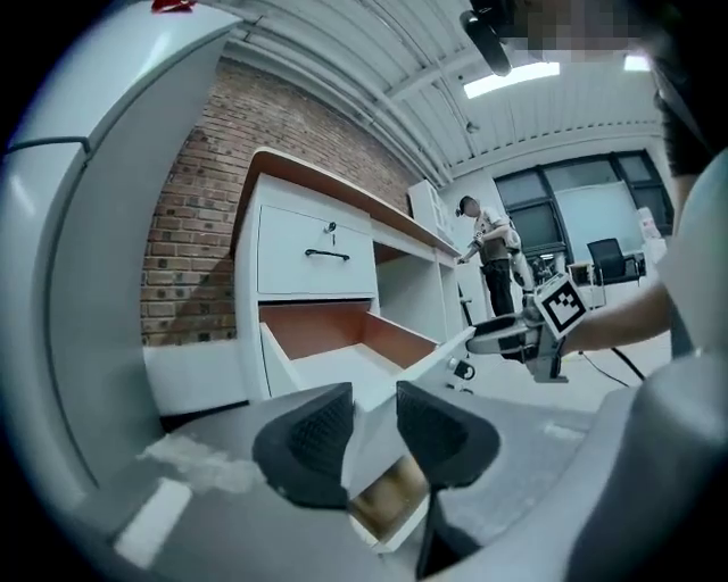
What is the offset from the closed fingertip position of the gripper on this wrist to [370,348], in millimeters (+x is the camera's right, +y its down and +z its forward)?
(-4, 100, 363)

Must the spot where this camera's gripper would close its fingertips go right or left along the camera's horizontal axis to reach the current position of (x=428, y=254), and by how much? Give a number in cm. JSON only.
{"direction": "right", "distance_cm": 28.7}

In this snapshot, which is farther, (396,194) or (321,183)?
(396,194)

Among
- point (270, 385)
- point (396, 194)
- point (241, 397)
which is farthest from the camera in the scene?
point (396, 194)

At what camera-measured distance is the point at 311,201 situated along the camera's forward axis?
360 millimetres

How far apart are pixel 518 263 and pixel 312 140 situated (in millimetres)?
2179

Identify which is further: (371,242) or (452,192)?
(452,192)

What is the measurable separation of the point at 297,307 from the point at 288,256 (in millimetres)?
103

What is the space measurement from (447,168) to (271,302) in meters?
3.597

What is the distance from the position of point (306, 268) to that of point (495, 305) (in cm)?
189.0

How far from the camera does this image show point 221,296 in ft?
1.950

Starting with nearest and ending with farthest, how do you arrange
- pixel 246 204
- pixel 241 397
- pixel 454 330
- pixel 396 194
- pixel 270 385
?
pixel 270 385, pixel 246 204, pixel 241 397, pixel 454 330, pixel 396 194

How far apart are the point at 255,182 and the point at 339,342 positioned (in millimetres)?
436

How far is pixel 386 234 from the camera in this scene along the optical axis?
0.579 m

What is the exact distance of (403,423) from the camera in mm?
99

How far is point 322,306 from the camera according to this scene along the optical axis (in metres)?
0.374

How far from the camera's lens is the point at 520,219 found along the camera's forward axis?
217.7cm

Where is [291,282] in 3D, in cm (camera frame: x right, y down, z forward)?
(-14.7, -2.3, 31.1)

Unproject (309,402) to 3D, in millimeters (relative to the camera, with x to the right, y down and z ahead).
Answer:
(-31, 57, 79)

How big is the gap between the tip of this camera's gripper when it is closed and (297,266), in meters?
0.282

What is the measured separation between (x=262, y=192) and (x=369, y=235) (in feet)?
0.987

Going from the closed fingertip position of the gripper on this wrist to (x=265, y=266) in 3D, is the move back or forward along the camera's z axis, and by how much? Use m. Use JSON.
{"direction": "forward", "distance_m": 0.168}

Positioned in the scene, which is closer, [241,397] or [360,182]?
[241,397]

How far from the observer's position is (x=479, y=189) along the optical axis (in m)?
2.372

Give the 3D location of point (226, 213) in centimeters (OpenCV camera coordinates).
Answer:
(-66.5, -38.2, 62.4)

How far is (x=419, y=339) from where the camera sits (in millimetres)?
368

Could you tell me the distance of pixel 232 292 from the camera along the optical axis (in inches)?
24.83
